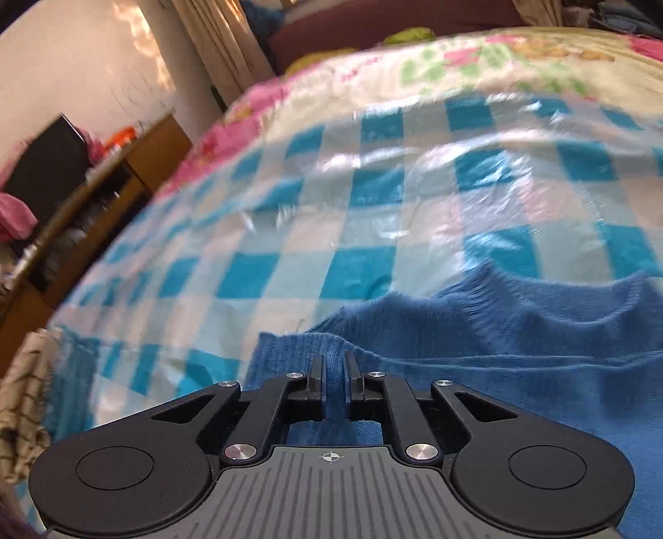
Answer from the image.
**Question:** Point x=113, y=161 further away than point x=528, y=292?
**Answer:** yes

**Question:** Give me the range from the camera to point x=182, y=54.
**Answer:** 153.7 cm

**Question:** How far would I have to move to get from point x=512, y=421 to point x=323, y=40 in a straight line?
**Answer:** 213.7 cm

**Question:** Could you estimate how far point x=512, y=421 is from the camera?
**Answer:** 6.0 cm

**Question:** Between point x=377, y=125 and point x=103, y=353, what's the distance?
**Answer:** 48.7 cm

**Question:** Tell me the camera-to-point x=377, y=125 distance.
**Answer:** 35.1 cm

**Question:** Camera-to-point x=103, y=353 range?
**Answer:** 34.5 cm

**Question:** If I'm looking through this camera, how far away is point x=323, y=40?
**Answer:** 148.6 cm

